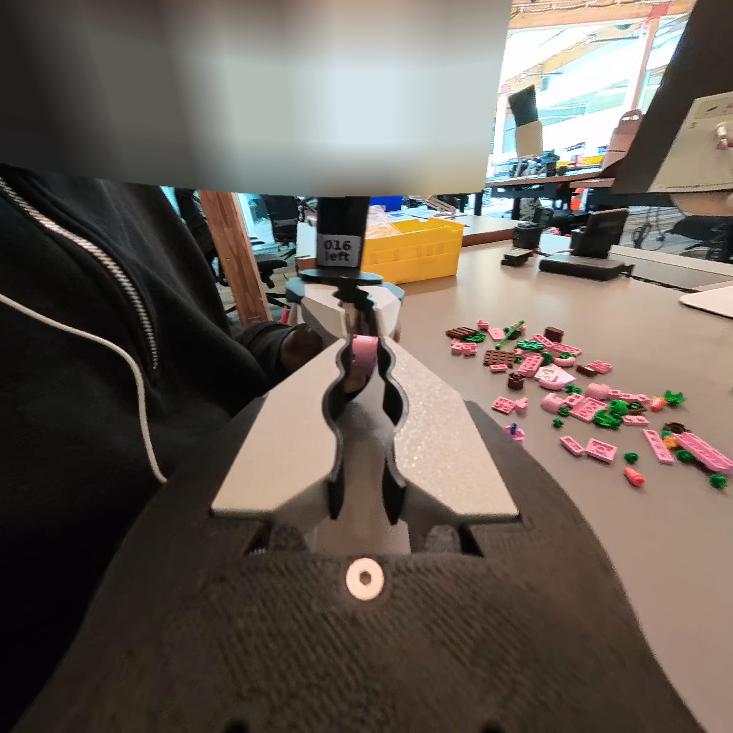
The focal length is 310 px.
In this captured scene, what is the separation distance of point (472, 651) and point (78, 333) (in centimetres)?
18.1

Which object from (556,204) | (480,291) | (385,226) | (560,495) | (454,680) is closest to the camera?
(454,680)

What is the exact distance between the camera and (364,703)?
3.8 centimetres

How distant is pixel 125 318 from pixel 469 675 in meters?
0.201

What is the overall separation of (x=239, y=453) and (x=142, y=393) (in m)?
0.120

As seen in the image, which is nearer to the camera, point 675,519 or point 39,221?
point 39,221

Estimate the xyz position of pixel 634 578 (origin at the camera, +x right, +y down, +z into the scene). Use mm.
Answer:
(141, 111, 161)

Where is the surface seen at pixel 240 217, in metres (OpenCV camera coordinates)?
(-0.753, -0.889, 1.834)

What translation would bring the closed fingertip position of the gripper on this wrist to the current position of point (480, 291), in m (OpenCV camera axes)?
(0.210, -0.125, 0.415)

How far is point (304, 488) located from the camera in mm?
68

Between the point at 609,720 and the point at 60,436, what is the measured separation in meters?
0.185

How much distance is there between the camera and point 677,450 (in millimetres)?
225

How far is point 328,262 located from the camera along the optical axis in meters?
0.286

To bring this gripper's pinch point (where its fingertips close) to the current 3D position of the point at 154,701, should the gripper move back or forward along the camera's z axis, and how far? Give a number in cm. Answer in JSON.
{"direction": "back", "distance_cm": 11.4}

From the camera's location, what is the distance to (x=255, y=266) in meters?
1.993

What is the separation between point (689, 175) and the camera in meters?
0.359

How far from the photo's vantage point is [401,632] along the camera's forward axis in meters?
0.044

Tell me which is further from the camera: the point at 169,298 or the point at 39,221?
the point at 169,298

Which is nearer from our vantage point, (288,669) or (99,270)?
(288,669)

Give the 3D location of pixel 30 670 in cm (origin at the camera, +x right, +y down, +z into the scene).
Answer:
(-13.2, 11.9, 12.1)

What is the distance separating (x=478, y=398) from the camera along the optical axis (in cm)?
30.3

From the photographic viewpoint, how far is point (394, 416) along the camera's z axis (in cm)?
10.7

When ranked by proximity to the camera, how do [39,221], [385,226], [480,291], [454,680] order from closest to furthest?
[454,680]
[39,221]
[480,291]
[385,226]

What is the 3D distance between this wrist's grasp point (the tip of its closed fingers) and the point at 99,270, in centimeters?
13.7

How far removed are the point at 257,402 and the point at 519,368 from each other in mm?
317

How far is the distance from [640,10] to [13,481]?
8304 millimetres

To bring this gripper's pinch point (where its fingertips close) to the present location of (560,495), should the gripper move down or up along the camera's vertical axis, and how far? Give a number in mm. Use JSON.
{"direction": "down", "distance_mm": 43}
